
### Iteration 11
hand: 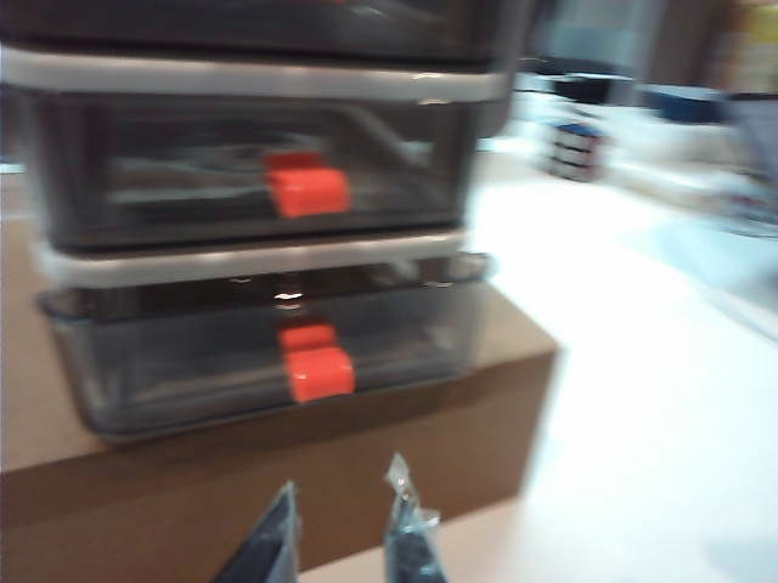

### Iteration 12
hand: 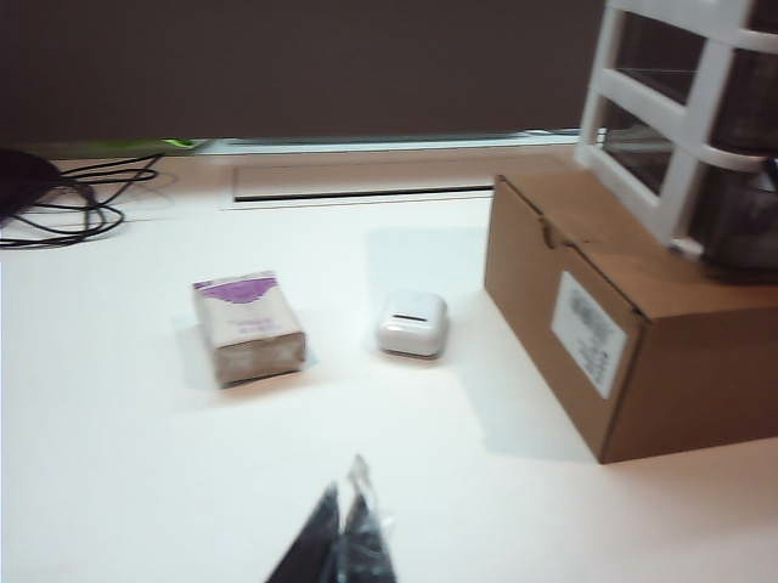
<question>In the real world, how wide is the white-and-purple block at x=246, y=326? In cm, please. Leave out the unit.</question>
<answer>5.2</answer>
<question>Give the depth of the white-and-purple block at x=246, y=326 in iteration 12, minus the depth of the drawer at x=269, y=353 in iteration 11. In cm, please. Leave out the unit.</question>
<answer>13.7</answer>
